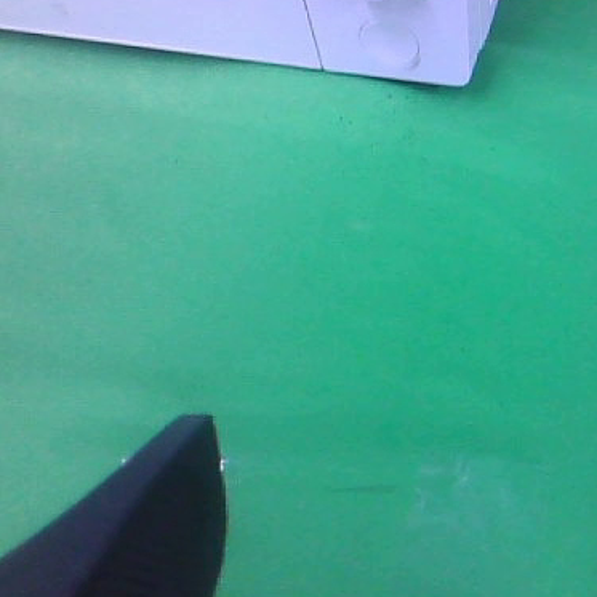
How wide does the hand have to open to take the round button @ column 388, row 42? A rough figure will do. Spell it out. Answer: thirty-three millimetres
So how far away from us is the round button @ column 388, row 42 in this picture? A rough figure will do. Spell it out. Answer: four hundred forty-eight millimetres
